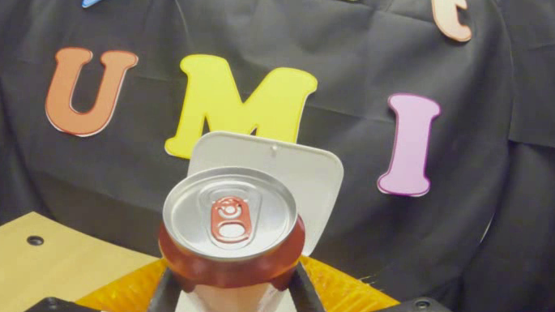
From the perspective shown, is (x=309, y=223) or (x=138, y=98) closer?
(x=309, y=223)

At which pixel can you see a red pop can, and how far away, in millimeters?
(231, 232), 92 millimeters

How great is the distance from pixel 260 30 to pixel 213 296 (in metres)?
0.678

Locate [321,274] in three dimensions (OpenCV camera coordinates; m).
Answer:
(0.023, 0.066, 0.115)

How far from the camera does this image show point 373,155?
639mm

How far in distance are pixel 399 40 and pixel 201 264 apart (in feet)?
2.549

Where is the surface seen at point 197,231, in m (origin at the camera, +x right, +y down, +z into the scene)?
(-0.030, 0.033, 0.091)

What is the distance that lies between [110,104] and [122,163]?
0.192 meters

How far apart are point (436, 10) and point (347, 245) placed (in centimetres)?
86.0

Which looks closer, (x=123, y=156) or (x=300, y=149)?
(x=300, y=149)

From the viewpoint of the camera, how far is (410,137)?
62.3 cm

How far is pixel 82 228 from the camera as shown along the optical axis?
61.7 cm

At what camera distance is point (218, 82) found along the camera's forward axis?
0.607 meters

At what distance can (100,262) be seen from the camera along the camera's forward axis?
20.52 inches

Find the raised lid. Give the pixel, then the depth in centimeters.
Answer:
(307, 168), 31.2 centimeters

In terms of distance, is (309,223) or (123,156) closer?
(309,223)

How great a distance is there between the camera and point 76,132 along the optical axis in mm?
577

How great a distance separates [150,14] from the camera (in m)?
0.571

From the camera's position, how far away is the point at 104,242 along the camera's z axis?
0.623 m
